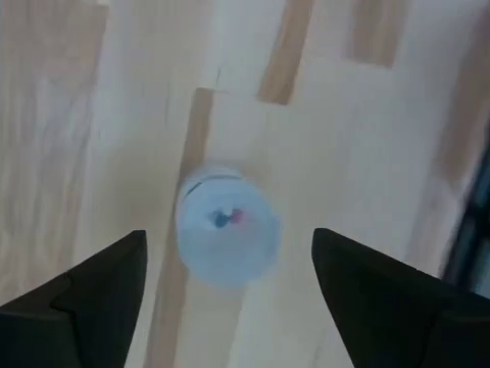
<question>Are my finger tips less than 1 inch off from the bottle at (227, 227)? Write 1 for yes and 0 for no.</question>
<answer>1</answer>
